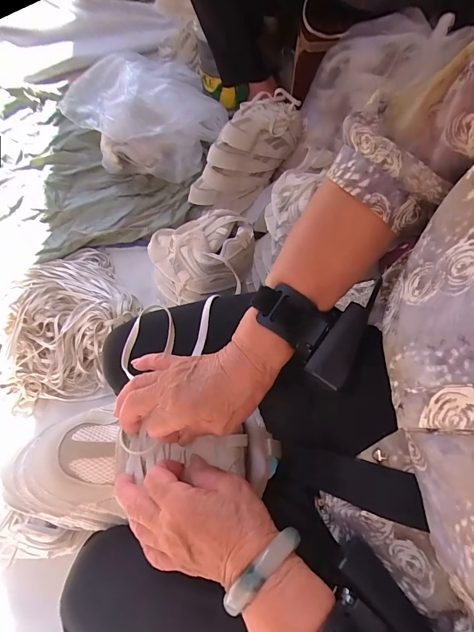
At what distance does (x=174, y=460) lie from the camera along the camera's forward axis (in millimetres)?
317

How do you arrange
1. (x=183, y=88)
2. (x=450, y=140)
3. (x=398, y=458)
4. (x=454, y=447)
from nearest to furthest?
(x=454, y=447)
(x=450, y=140)
(x=398, y=458)
(x=183, y=88)

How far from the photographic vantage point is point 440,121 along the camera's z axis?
0.22 m

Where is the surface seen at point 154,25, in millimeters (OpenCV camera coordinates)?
(-299, -1048, 1292)

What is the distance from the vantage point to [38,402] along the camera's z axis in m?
0.80

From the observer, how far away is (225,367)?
28.2 cm

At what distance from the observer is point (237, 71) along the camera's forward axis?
1042 mm

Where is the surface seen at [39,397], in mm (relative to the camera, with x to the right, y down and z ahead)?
(-442, 183, 800)

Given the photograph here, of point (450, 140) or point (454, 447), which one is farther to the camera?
point (450, 140)

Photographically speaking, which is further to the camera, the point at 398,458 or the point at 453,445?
the point at 398,458

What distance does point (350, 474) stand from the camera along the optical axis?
26.4 cm

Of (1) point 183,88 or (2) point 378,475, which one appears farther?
(1) point 183,88

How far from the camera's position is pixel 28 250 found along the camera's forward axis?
97.0 cm

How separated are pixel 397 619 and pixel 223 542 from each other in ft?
0.39

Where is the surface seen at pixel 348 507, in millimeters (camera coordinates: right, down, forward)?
(80, 138, 258)

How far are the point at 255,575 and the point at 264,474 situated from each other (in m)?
0.11

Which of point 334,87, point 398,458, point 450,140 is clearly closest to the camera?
point 450,140

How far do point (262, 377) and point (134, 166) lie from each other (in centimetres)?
90.9

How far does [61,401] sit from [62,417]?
36mm

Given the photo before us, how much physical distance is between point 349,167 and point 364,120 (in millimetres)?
36

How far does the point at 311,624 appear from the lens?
205mm

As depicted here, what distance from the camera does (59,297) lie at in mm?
826

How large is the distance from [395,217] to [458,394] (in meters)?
0.14
